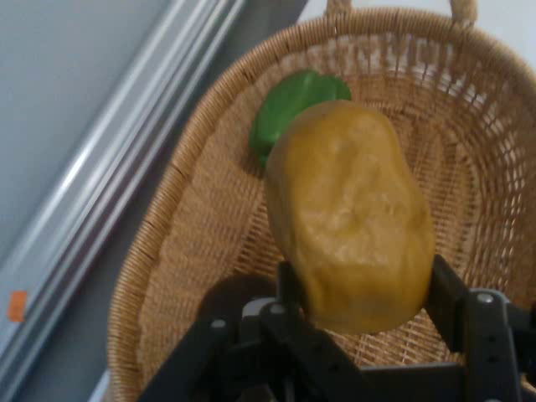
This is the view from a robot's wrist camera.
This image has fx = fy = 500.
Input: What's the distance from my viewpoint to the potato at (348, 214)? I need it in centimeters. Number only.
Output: 15.8
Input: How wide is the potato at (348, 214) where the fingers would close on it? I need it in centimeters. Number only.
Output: 5.1
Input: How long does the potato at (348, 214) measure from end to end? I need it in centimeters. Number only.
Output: 8.1
